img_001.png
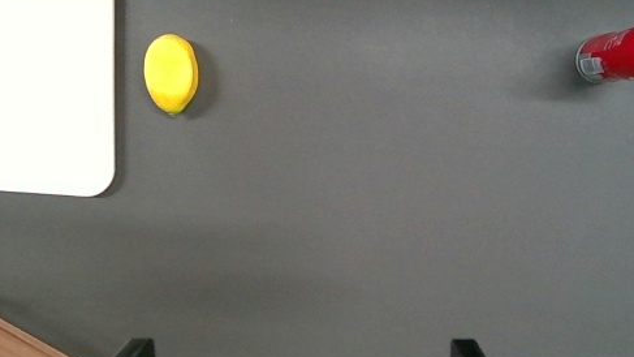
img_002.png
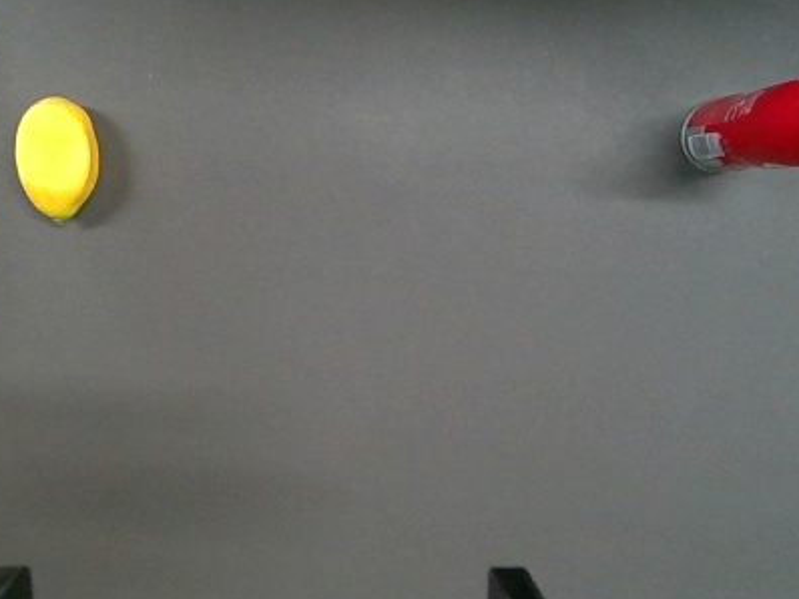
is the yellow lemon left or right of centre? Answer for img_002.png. left
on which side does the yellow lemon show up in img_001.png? left
